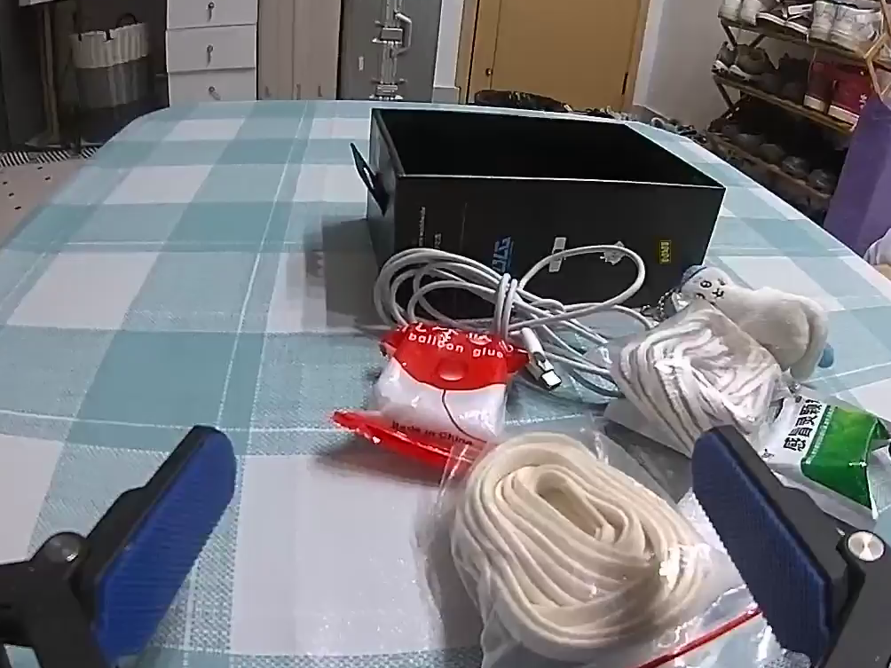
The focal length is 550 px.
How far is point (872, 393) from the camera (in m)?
0.24
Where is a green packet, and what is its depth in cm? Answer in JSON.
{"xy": [816, 444], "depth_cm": 19.1}
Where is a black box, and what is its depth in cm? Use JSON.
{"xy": [505, 192], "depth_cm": 23.1}
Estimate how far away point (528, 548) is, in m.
0.12
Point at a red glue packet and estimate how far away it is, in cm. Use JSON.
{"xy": [436, 448], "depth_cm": 17.2}
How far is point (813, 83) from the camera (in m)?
1.30
